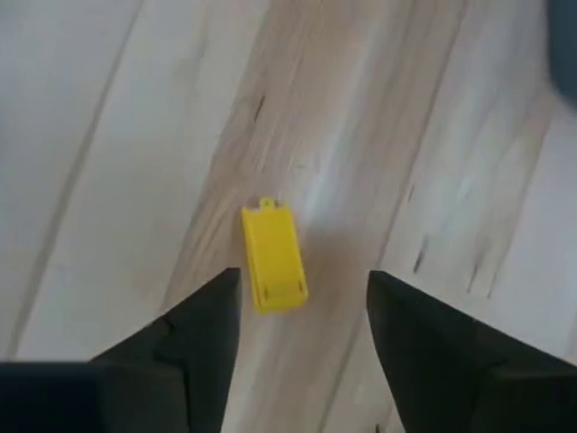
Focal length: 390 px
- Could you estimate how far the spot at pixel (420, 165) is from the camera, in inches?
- Close to 6.5in.
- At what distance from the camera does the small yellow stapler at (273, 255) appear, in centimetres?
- 13.4cm.
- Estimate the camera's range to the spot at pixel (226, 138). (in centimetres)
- Roughly 14.9cm from the viewpoint.
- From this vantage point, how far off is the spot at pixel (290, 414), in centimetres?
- Close to 15.7cm.
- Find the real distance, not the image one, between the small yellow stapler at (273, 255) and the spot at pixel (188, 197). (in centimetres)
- I get 4.1cm.
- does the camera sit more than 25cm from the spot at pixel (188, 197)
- nope
